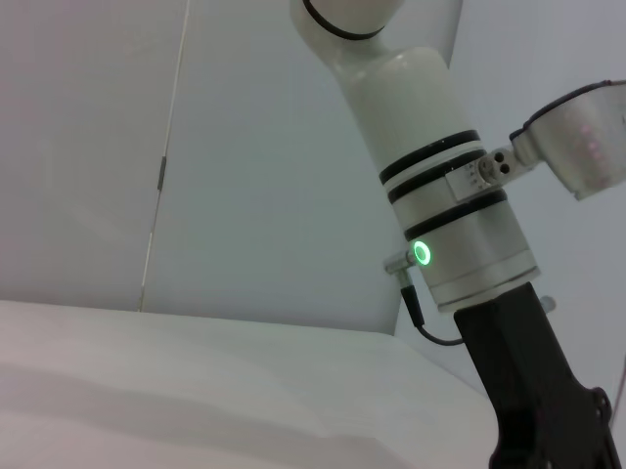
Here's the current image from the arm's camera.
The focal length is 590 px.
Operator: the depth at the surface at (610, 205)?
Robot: 62.1 cm.
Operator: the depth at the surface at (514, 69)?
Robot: 76.7 cm.
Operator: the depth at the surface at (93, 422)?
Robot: 48.7 cm.
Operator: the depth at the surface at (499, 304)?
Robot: 33.6 cm.
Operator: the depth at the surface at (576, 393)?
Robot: 33.3 cm.
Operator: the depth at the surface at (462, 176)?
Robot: 34.3 cm.
